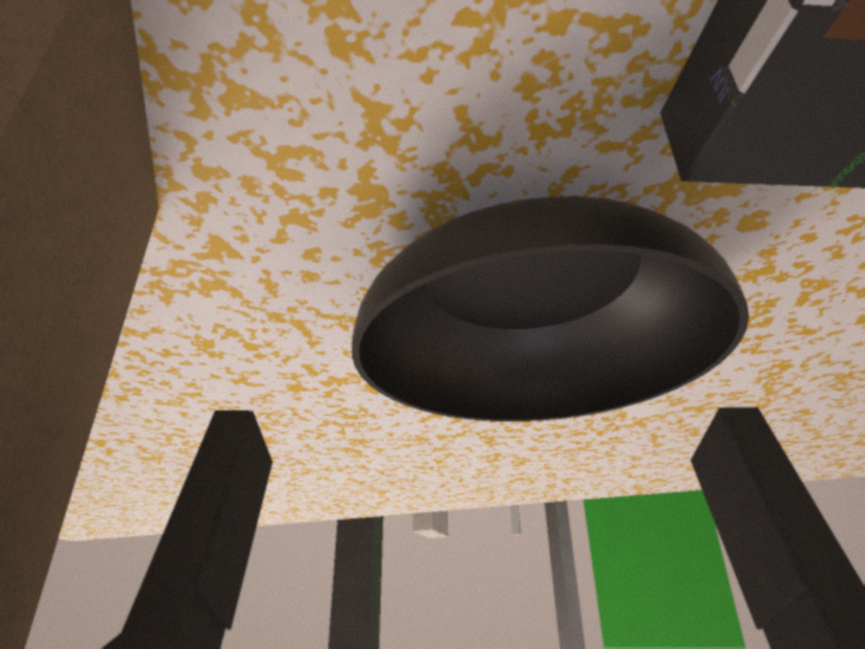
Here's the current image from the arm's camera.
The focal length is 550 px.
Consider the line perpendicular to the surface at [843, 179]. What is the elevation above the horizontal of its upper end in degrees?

90

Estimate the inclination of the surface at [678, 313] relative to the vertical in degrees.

41

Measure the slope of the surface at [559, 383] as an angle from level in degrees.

66

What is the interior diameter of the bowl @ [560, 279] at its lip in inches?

4.7

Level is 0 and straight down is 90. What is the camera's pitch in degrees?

29

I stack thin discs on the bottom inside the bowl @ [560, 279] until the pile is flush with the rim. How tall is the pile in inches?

1.3

